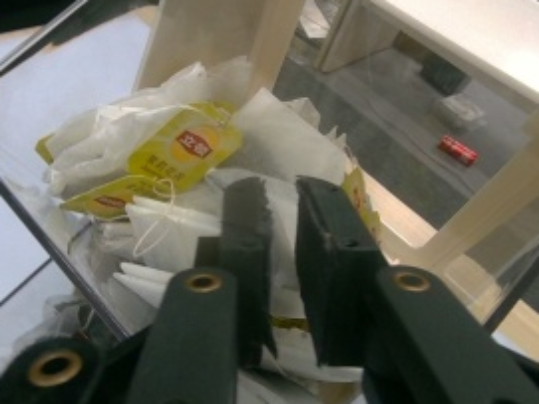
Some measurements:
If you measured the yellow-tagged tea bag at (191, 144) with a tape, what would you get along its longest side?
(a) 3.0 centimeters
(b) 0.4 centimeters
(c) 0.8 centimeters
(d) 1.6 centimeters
(a)
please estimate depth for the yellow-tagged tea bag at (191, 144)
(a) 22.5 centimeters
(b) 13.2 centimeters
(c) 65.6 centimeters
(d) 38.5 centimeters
(b)
